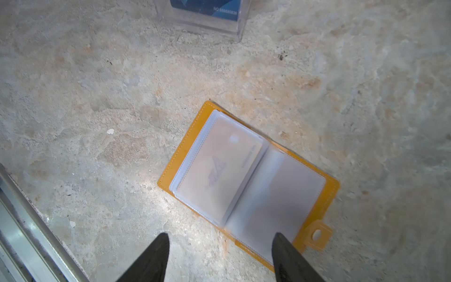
I need to line up with the card holder at pixel (246, 180). How far sideways?
Answer:
0.032 m to the right
How deep is the pale gold credit card at pixel (217, 168) relative to the fingertips, in the gripper's pointing direction?
Answer:
0.079 m
Project the fingertip-to-card holder at pixel (246, 180) vector onto the approach axis: how long is it?
Answer:
0.072 m
